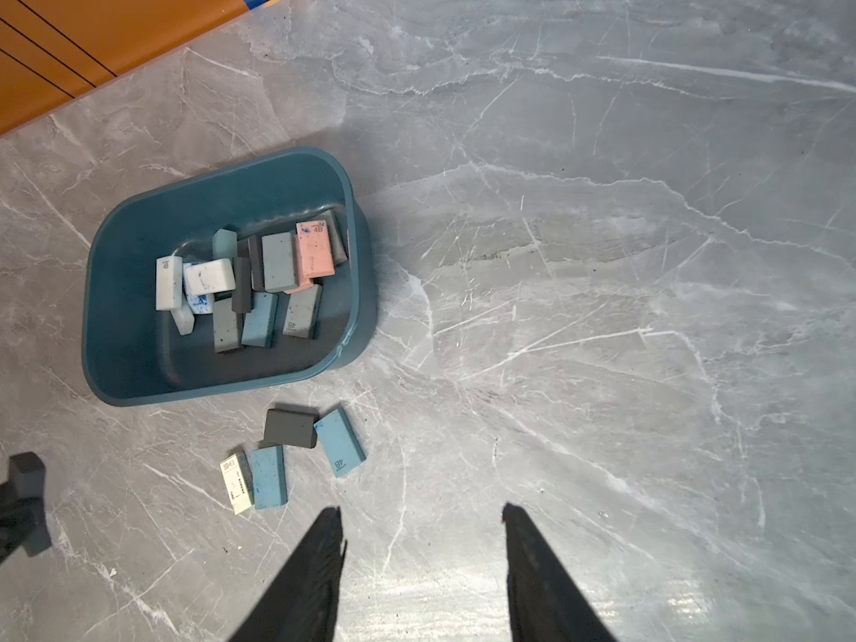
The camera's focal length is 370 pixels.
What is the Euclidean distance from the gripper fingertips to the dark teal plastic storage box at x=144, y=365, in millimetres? 349 millimetres
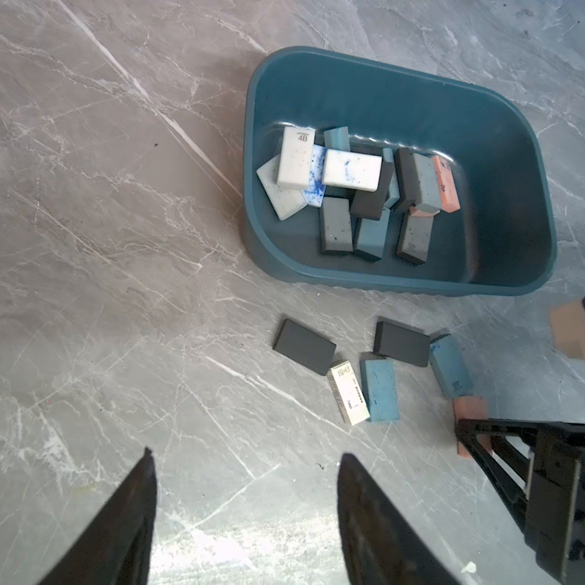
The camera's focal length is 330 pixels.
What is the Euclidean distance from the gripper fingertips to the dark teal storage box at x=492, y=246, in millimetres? 306 millimetres
